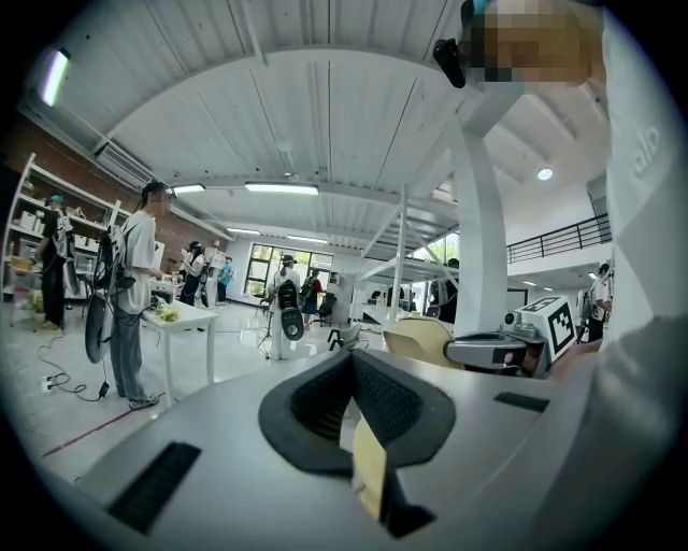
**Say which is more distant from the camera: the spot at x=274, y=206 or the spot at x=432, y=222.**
the spot at x=274, y=206

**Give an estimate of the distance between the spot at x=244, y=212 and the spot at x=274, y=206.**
1.23 m

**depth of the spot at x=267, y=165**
2.18 m

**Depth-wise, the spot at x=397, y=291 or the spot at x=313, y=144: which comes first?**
the spot at x=397, y=291

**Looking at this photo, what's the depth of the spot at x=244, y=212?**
4.02 m

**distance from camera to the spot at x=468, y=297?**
0.88 m

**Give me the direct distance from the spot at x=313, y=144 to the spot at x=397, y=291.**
2.08 m

